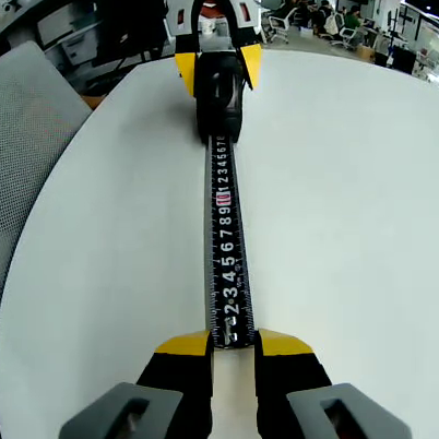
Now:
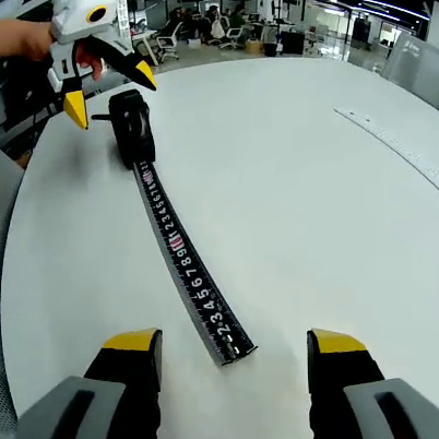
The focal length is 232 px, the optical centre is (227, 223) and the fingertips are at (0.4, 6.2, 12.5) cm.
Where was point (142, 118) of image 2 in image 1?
[235, 87]
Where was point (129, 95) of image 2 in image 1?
[226, 57]
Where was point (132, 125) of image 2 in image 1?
[221, 90]
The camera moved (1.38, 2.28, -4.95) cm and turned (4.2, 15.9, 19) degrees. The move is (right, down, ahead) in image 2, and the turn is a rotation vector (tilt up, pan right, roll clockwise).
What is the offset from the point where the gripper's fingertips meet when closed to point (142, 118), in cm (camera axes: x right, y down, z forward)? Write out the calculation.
In image 1: (235, 87)
Lens distortion: too large to triangulate
Depth ≈ 23.7 cm
Right of the camera ≈ -9.9 cm
Down from the camera ≈ -12.2 cm
Offset = (right, down, depth) − fingertips = (-9.9, -12.2, 23.7) − (0.4, 6.2, 12.5) = (-10.3, -18.4, 11.2) cm
Between the fingers? no
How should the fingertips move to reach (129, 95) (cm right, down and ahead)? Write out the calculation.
In image 1: (226, 57)
Lens distortion: too large to triangulate
Depth ≈ 22.9 cm
Right of the camera ≈ -11.7 cm
Down from the camera ≈ -15.3 cm
Offset = (right, down, depth) − fingertips = (-11.7, -15.3, 22.9) − (0.4, 6.2, 12.5) = (-12.1, -21.5, 10.4) cm
Between the fingers? no
